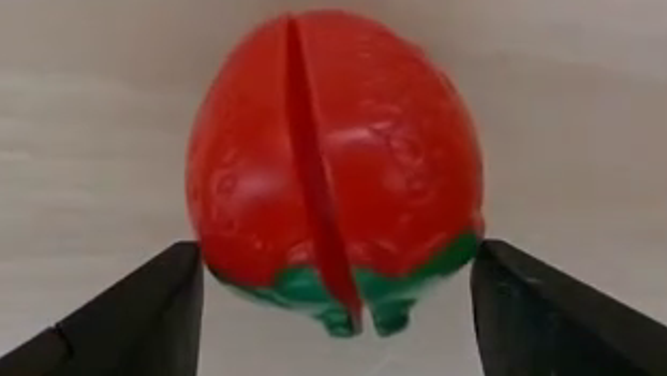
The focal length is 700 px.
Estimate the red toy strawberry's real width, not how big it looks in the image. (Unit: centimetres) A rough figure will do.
4 cm

